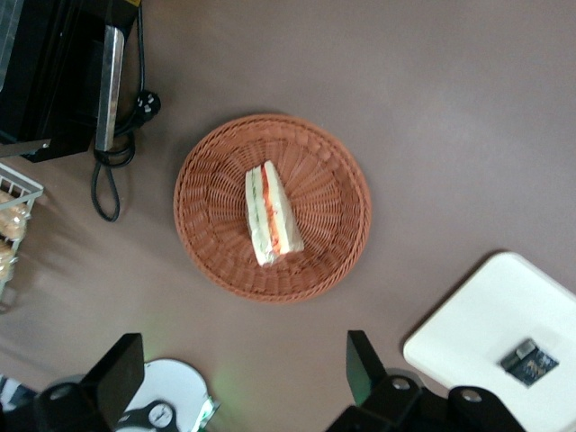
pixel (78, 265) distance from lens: 635mm
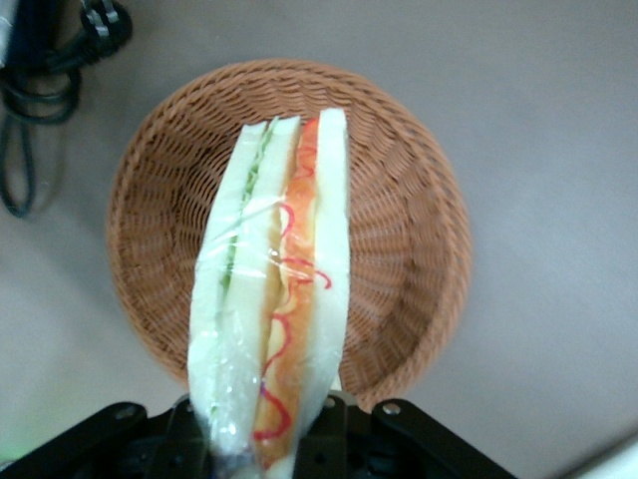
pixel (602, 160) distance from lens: 300mm
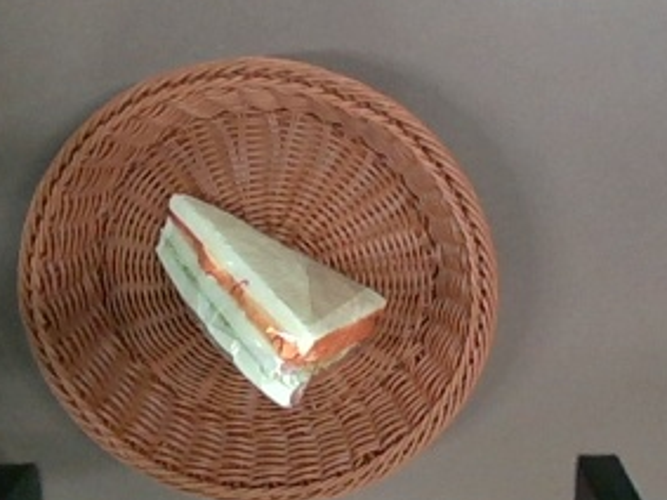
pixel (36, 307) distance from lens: 582mm
